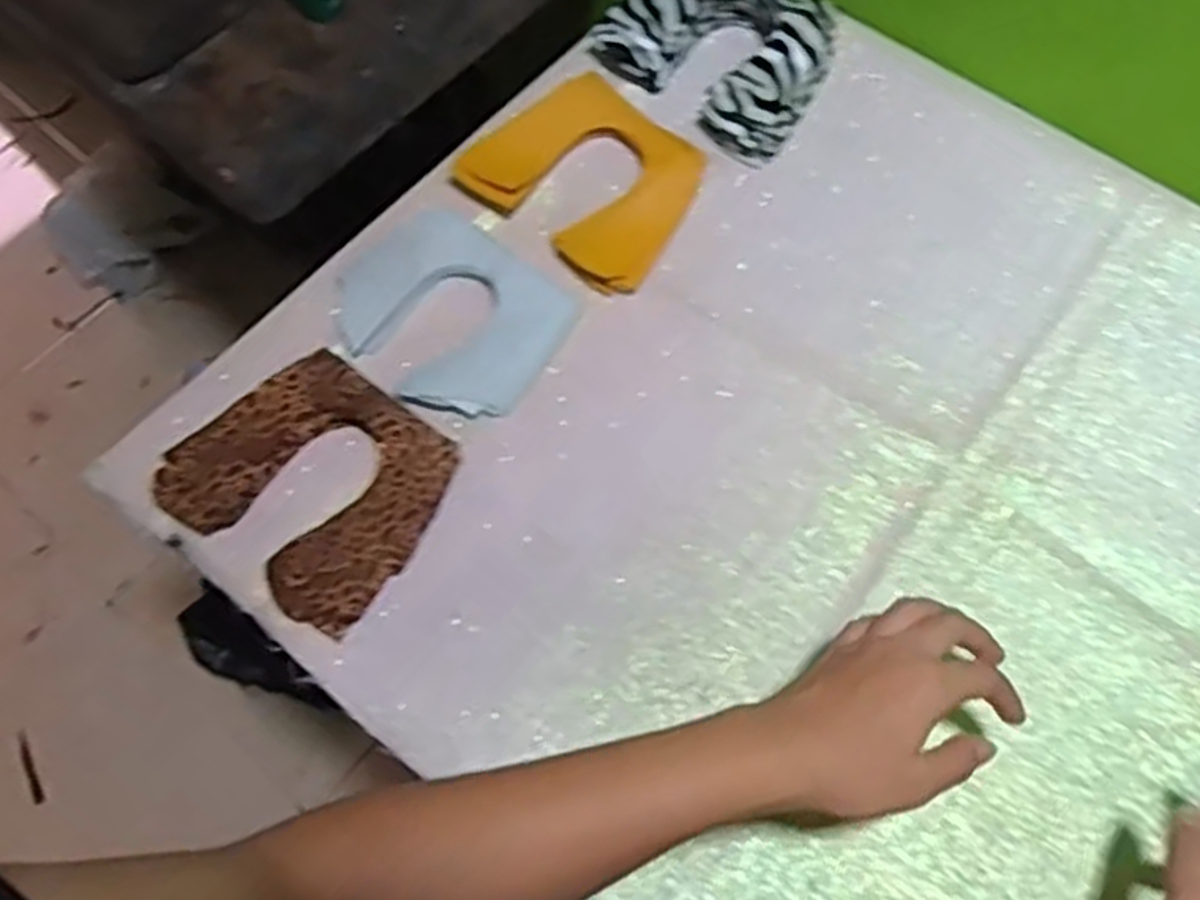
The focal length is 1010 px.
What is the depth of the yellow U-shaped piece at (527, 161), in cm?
71.4
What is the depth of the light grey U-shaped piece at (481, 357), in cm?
67.0
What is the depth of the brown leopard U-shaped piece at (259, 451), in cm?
61.4
